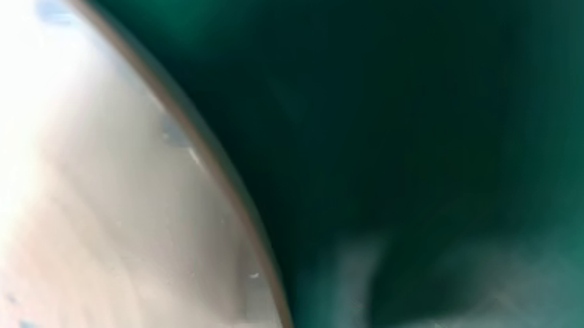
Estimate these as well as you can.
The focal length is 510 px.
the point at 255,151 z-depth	9.4 cm
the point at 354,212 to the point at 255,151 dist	2.1 cm
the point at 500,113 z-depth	8.3 cm
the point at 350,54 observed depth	8.5 cm
